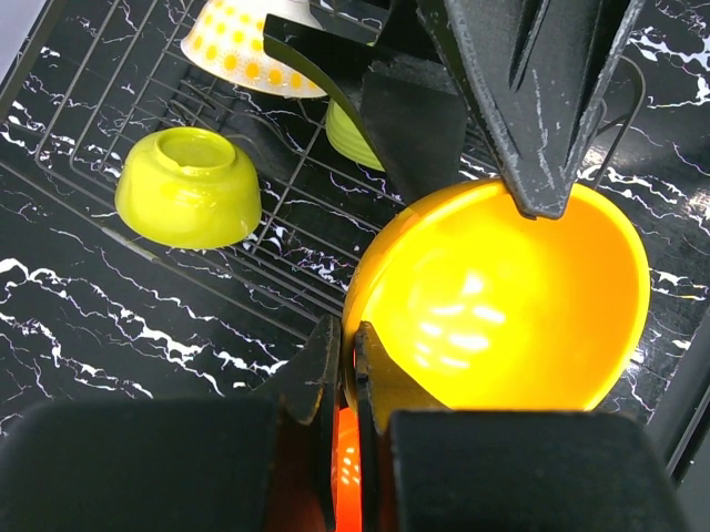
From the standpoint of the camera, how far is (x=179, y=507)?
3.0 centimetres

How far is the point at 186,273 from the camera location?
16.19 inches

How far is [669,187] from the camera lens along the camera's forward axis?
0.37 metres

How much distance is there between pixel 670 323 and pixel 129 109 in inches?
21.25

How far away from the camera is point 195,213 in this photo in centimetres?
30.5

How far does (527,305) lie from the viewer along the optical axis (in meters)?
0.18

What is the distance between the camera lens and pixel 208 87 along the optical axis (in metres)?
0.42

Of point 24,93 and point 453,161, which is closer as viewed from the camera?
point 453,161

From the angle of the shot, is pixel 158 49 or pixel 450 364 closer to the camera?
pixel 450 364

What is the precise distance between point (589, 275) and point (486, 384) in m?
0.06

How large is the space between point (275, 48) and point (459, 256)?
124 mm

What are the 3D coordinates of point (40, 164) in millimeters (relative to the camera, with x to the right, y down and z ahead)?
(-321, -107, 434)

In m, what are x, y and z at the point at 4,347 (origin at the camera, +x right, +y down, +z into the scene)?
(-0.350, 0.077, 0.426)

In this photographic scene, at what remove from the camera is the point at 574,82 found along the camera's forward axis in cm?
11.5

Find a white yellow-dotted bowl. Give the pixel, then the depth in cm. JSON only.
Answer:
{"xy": [239, 45], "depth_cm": 29.5}

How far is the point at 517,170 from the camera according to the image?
0.11 meters

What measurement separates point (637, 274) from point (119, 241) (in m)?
0.43

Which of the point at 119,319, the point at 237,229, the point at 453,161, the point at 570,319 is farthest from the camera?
the point at 119,319
